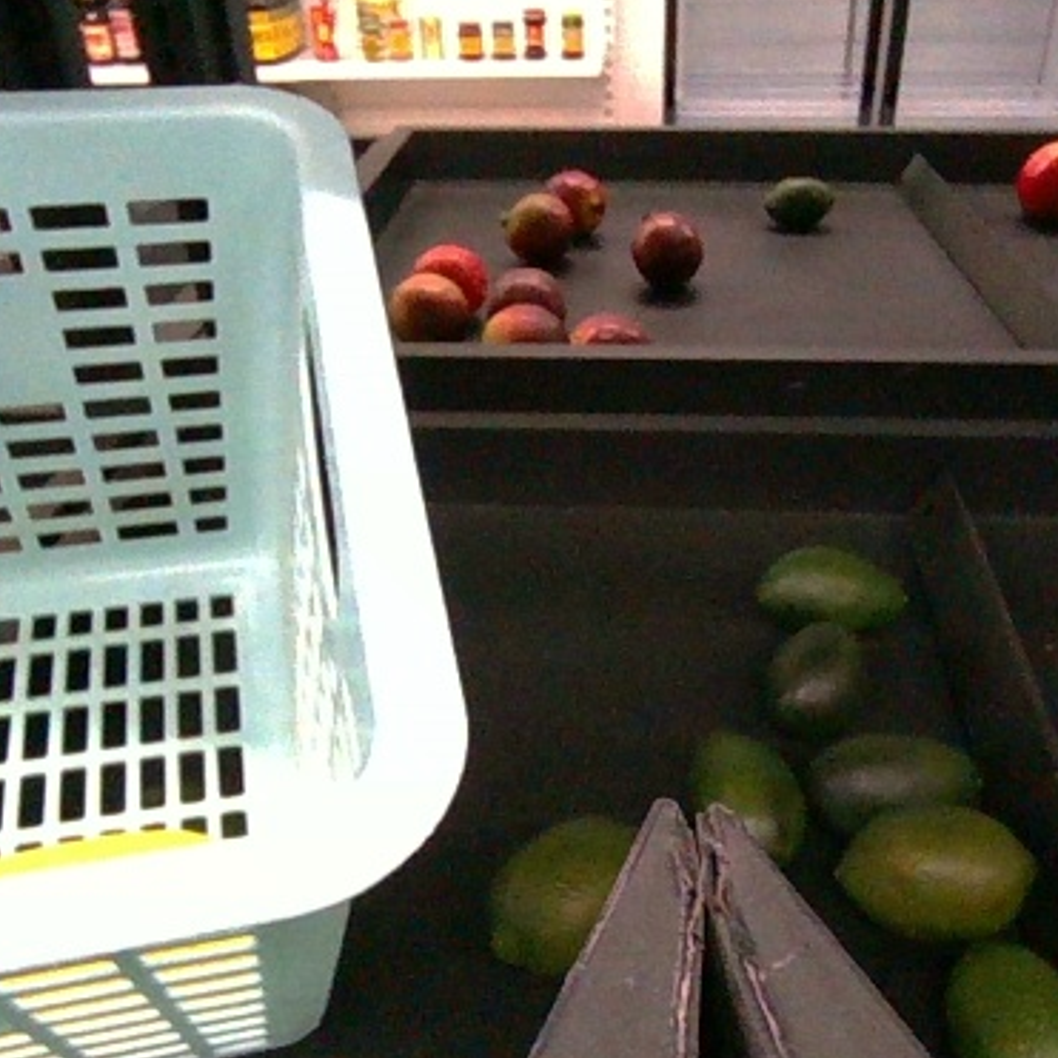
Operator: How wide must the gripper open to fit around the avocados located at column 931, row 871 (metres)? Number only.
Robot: 0.083
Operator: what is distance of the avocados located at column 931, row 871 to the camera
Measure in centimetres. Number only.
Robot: 53.0
